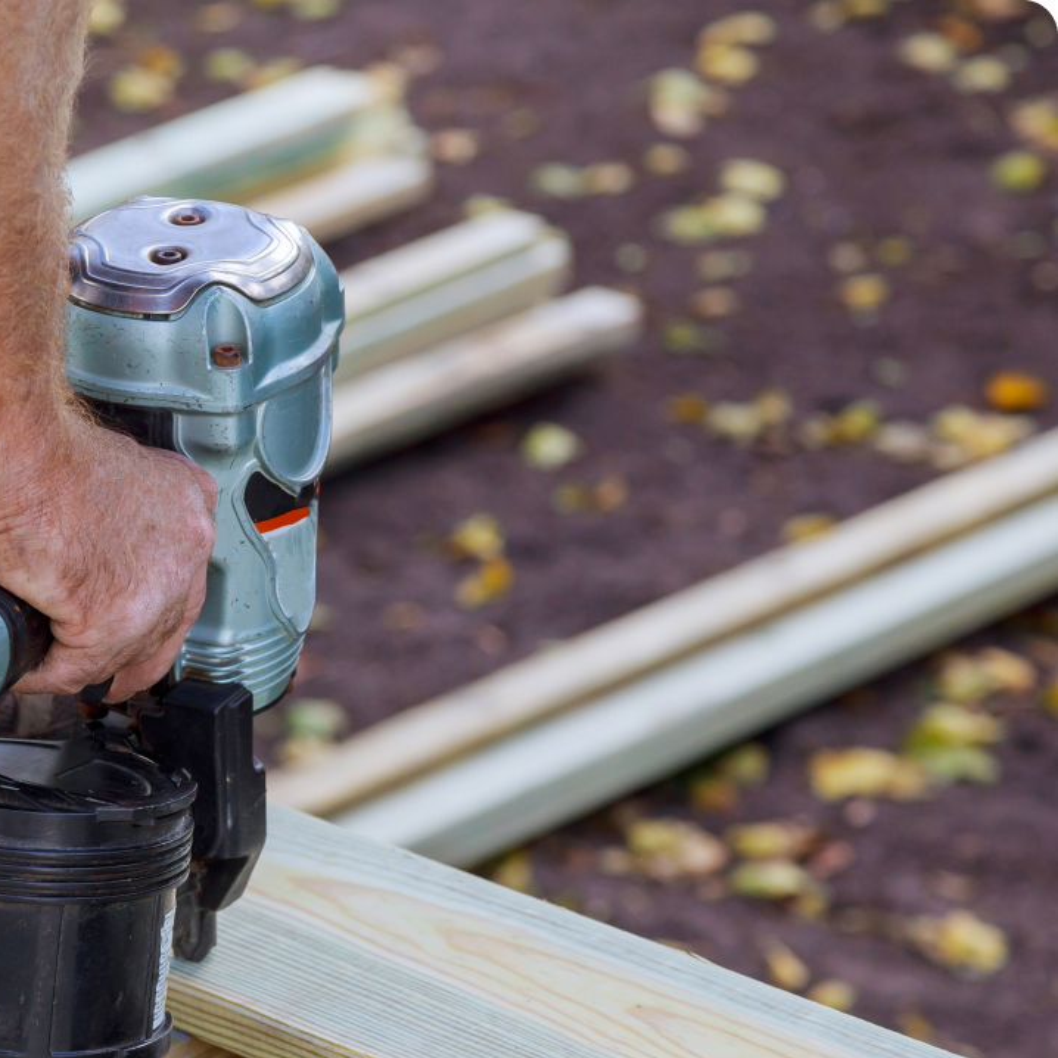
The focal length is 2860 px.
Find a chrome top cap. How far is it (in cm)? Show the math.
Location: (181, 255)
Edges: (72, 261), (308, 249)
Span in pixels = sqrt((308 - 72)^2 + (261 - 249)^2) = 236 px
Real span ≈ 9.9 cm
Depth = focal length * real span / span in pixels = 2860 * 9.9 / 236 = 120.0 cm
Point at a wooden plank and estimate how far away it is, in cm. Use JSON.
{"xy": [360, 404], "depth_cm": 200.4}
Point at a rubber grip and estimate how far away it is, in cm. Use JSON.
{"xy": [15, 625], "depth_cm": 113.9}
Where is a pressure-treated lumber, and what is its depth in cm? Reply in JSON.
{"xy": [145, 168], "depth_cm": 204.4}
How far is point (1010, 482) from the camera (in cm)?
186.1
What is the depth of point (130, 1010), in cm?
115.9
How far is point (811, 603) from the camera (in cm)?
179.1
